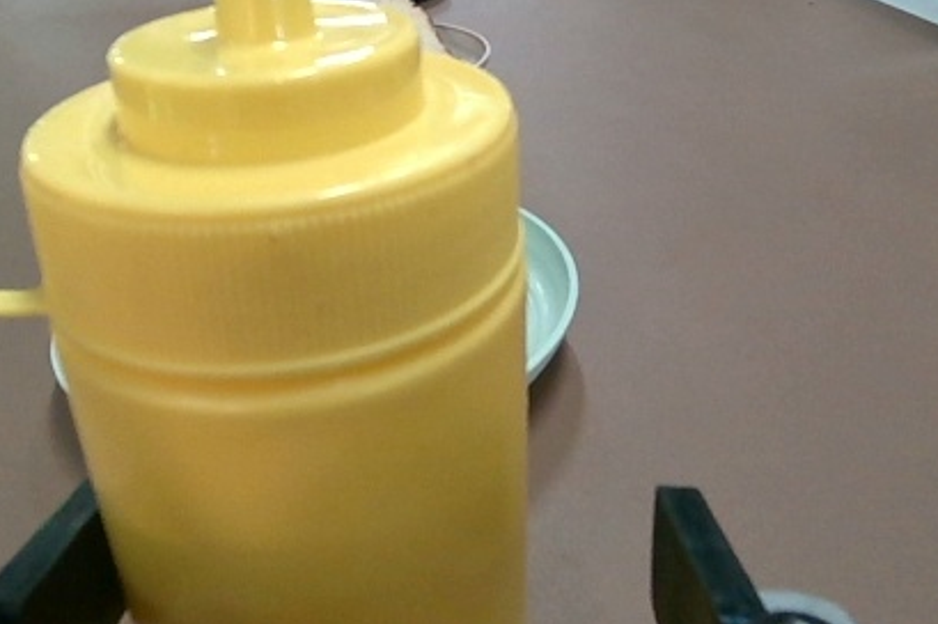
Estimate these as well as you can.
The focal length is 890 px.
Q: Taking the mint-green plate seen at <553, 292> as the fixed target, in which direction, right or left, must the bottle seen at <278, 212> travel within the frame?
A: right
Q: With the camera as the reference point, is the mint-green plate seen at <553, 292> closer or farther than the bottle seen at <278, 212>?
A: farther
